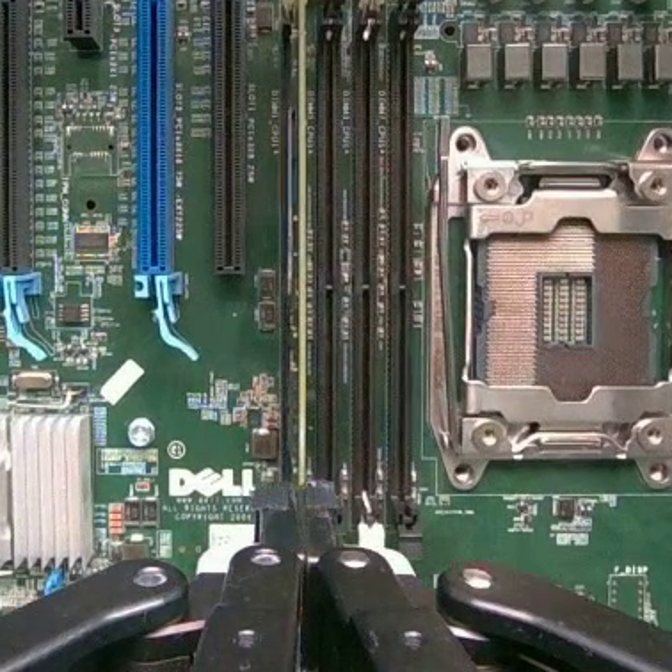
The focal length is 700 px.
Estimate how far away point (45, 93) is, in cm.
20.1
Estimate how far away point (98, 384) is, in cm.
20.2
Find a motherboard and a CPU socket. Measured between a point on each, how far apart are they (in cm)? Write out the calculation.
Motherboard: at (344, 180), depth ≈ 19.9 cm
CPU socket: at (560, 262), depth ≈ 19.7 cm
Gap across the image ≈ 6.5 cm
Depth gap = 19.9 - 19.7 = 0.2 cm
Straight-line distance = √(gap across the image² + depth gap²) = √(6.5² + 0.2²) = 6.5 cm
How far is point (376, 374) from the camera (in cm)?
19.8
